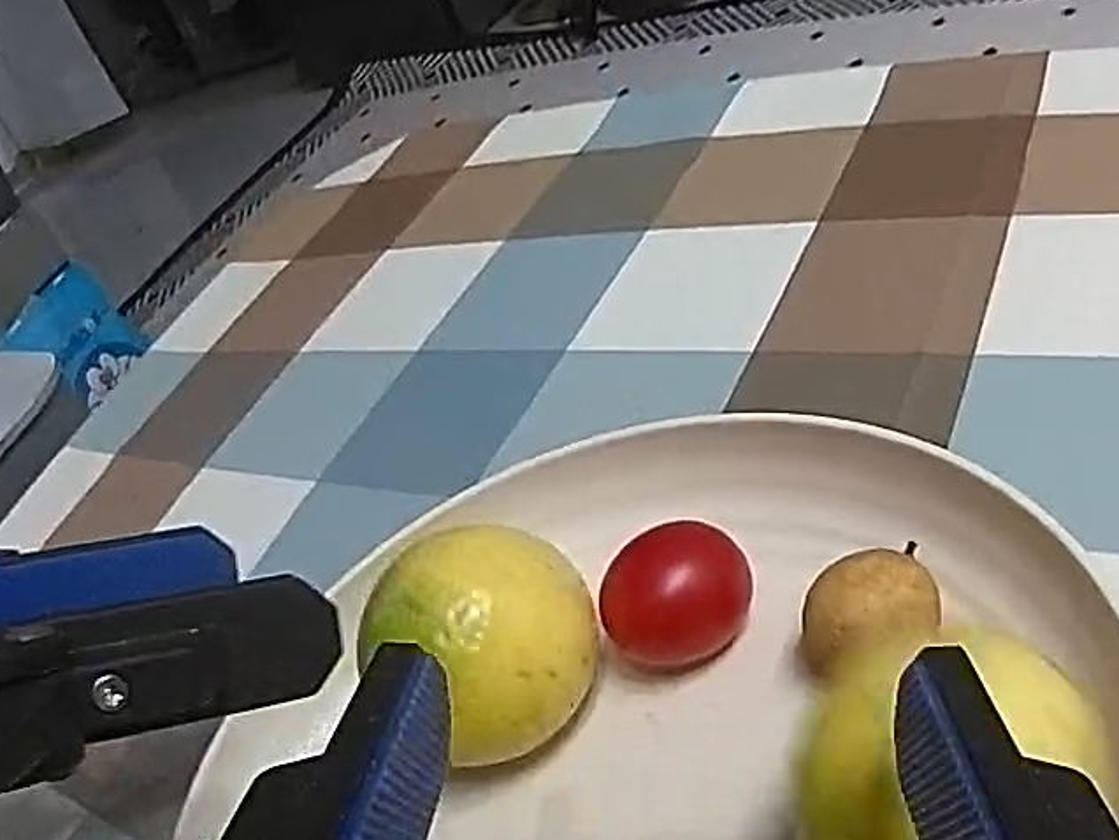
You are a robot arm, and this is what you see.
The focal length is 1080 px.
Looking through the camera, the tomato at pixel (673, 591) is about 8.6 in away.
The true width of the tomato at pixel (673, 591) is 1.3 in.
